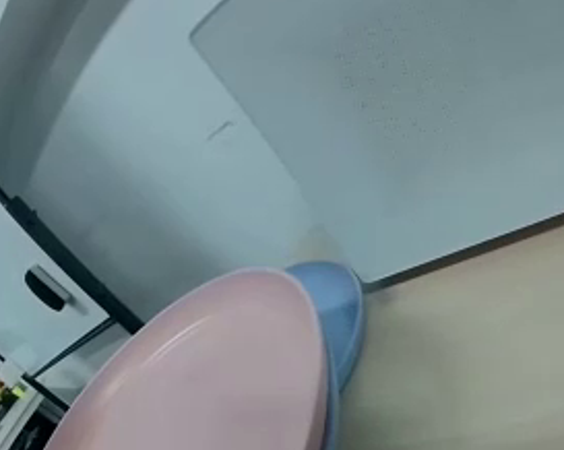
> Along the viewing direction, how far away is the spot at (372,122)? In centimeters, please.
20.6cm.
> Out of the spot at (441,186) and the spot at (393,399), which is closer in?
The spot at (393,399).
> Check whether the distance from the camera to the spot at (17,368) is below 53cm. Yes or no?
No.
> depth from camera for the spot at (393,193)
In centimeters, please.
22.2cm.
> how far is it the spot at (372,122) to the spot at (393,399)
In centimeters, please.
18.1cm.
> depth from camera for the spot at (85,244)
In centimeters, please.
99.6cm.
